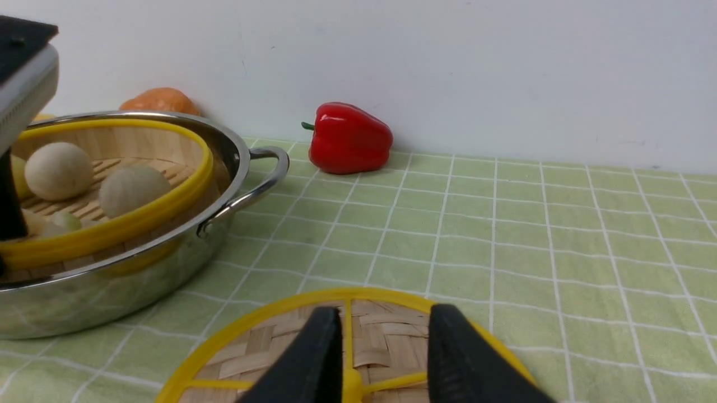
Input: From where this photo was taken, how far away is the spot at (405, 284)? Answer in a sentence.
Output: It's roughly 38.6 cm from the lens.
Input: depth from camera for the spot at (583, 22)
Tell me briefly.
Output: Estimated at 46.2 cm.
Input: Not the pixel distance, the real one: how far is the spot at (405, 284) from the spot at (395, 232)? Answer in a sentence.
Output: I get 6.9 cm.
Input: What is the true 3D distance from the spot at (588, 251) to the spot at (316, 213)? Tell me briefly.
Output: ~23.7 cm
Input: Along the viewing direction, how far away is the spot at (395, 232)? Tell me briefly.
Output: Approximately 44.5 cm.
